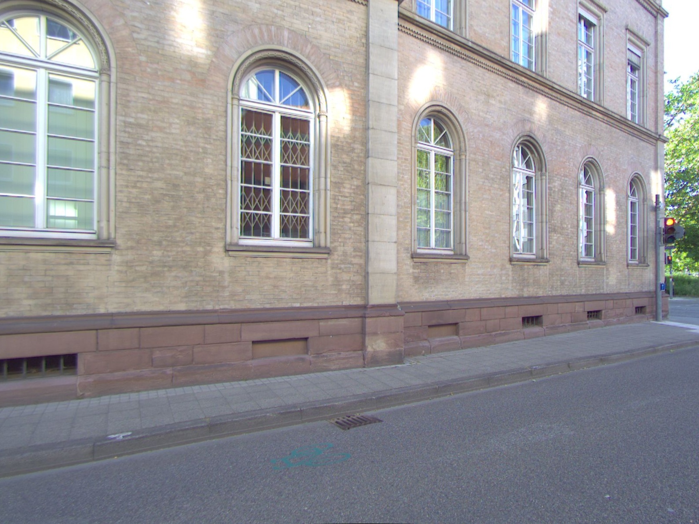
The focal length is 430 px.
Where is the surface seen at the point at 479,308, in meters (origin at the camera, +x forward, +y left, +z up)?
(8.77, -2.69, -0.91)

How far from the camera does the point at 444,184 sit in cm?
901

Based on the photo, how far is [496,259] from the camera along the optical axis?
30.6 ft

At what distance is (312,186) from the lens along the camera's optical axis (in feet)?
21.9

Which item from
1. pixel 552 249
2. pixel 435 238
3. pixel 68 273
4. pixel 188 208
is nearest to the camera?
pixel 68 273

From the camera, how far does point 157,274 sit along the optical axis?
224 inches

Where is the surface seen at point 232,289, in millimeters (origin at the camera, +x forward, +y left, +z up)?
(6086, 1630, -368)

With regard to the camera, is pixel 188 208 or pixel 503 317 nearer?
pixel 188 208

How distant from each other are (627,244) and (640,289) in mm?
1482

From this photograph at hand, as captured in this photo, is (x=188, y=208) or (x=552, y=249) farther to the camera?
(x=552, y=249)

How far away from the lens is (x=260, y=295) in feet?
20.4

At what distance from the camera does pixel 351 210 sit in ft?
22.7

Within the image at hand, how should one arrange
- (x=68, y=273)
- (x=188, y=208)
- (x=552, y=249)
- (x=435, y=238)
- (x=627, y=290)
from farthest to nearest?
(x=627, y=290), (x=552, y=249), (x=435, y=238), (x=188, y=208), (x=68, y=273)

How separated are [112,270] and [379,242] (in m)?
3.77

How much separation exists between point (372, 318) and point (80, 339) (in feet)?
12.8

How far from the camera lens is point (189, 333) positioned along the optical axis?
5.74 m

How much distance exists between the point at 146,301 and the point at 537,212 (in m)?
8.77

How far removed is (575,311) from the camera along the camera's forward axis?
11.1 metres

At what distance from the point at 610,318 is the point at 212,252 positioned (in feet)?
37.2

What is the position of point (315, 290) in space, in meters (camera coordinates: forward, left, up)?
(6.60, 0.52, -0.41)

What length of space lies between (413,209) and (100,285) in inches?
208

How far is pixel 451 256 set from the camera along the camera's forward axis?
27.7 ft

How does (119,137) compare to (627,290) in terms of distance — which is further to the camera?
(627,290)
